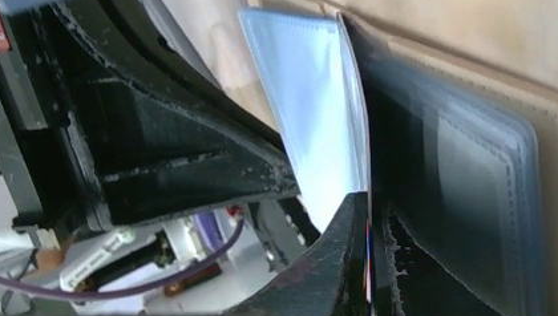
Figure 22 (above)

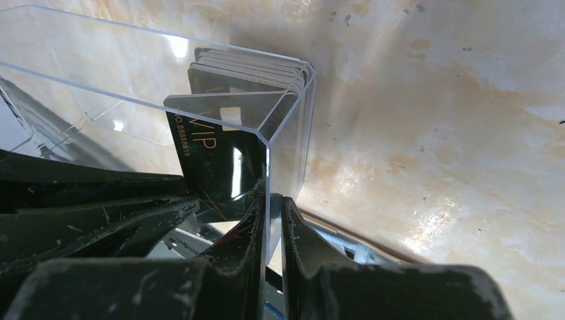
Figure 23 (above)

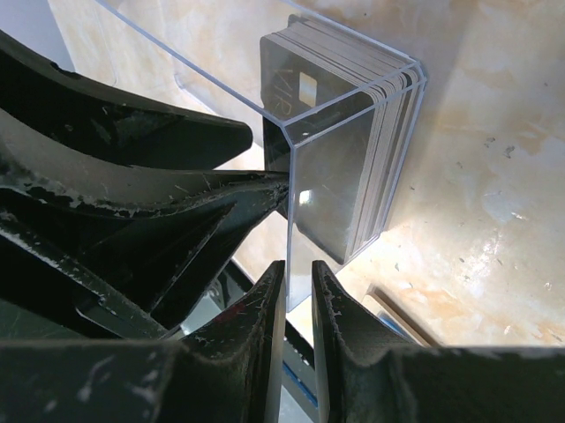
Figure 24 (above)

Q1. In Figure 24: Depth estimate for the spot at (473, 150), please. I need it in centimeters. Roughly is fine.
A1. 13 cm.

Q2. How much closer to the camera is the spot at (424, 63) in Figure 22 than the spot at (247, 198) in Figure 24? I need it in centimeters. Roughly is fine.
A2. 3 cm.

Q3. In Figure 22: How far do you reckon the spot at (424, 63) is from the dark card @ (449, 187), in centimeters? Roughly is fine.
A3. 3 cm.

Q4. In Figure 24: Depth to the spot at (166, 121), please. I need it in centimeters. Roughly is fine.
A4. 15 cm.

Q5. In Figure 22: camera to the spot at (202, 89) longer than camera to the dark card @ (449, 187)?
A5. Yes.

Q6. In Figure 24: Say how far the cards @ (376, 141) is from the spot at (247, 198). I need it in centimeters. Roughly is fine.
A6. 5 cm.

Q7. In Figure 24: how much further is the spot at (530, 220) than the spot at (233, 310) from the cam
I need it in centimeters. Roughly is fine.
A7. 3 cm.

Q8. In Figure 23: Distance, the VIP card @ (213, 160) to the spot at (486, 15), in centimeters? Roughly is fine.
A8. 12 cm.

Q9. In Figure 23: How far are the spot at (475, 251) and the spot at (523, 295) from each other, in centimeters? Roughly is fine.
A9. 3 cm.

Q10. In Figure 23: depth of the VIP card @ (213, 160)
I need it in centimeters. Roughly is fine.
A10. 13 cm.

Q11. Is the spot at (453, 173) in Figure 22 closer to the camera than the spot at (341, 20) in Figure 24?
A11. Yes.

